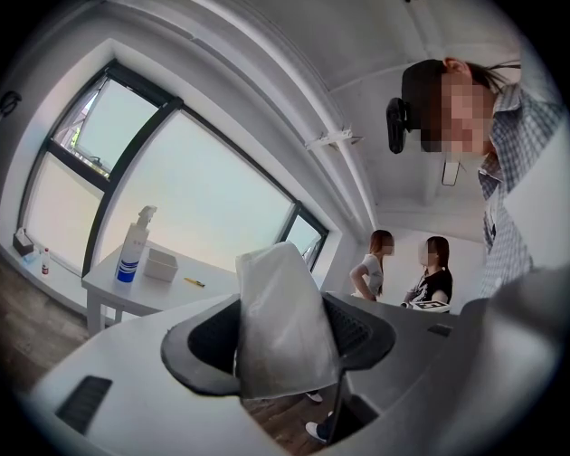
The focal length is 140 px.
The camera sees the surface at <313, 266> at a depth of 213 centimeters.
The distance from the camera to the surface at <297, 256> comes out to 11 centimeters.
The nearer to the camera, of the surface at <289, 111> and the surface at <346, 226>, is the surface at <289, 111>.
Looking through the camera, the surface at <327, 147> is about 101 centimeters away.
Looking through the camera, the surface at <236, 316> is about 10 centimeters away.
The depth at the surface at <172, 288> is 38 centimeters.
